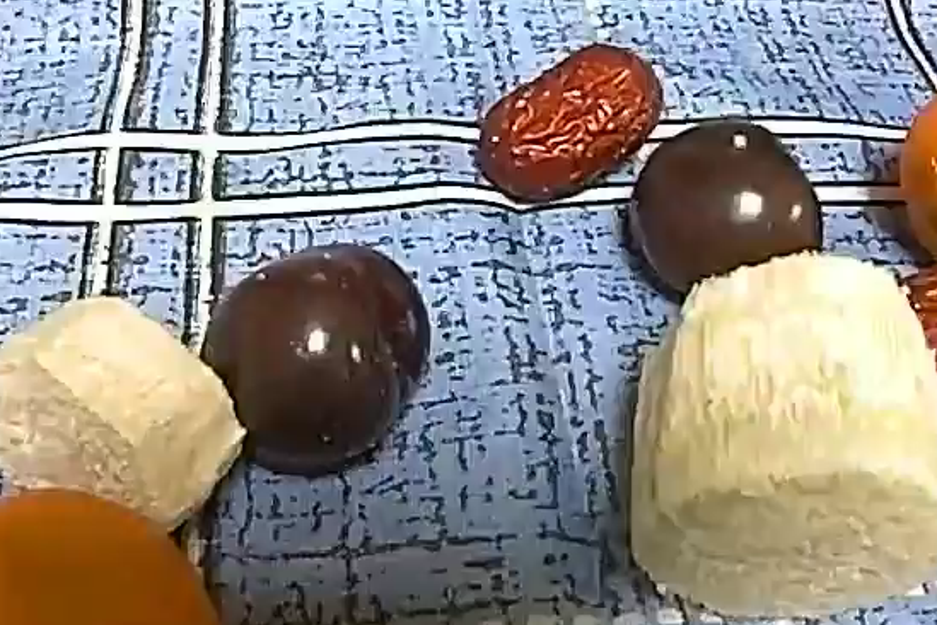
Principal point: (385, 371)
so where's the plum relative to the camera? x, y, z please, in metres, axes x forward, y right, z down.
[0.133, 0.044, -0.023]
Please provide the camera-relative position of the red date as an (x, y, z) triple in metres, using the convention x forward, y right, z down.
[0.148, 0.027, -0.037]
